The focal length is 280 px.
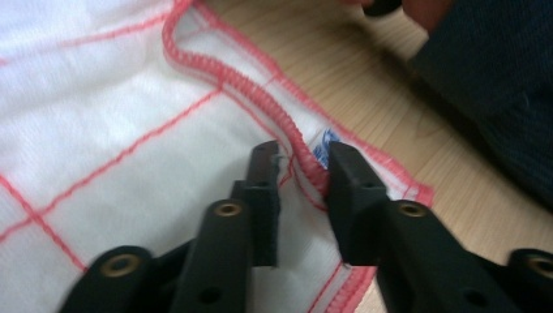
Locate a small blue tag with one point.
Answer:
(324, 141)

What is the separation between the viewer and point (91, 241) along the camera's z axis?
0.095 m

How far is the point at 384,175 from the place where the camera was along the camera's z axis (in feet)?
0.403

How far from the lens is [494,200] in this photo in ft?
0.467

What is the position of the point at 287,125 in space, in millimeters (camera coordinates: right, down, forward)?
(5, -11, 107)

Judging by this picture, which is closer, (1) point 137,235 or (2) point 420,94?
(1) point 137,235

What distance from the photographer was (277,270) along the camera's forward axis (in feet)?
0.342

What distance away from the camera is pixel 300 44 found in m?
0.160

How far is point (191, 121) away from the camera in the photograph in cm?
10.5

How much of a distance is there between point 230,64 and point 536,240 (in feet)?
0.568

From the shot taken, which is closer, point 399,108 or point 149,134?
point 149,134

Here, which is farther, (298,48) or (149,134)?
(298,48)

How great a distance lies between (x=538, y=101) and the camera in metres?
0.122

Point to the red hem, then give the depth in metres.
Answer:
(287, 123), 0.107 metres

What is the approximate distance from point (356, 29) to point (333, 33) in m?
0.019

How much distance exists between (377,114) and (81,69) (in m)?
0.141

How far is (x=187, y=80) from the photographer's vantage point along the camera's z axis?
11.7cm

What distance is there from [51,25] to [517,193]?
241 mm

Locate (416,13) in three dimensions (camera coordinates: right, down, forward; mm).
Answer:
(75, -75, 148)
